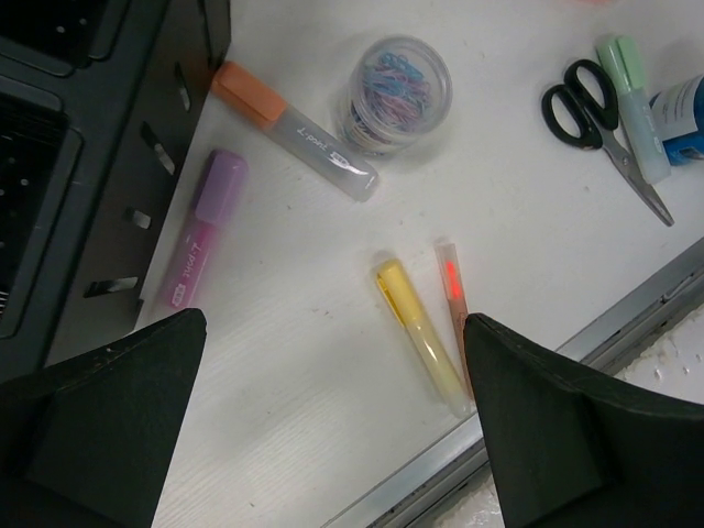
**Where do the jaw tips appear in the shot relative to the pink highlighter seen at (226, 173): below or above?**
below

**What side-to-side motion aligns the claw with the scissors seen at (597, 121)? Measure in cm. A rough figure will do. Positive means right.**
20

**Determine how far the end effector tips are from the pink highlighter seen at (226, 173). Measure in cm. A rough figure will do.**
14

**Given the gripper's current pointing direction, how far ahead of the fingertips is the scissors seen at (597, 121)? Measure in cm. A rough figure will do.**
22

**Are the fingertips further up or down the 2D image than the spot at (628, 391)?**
up

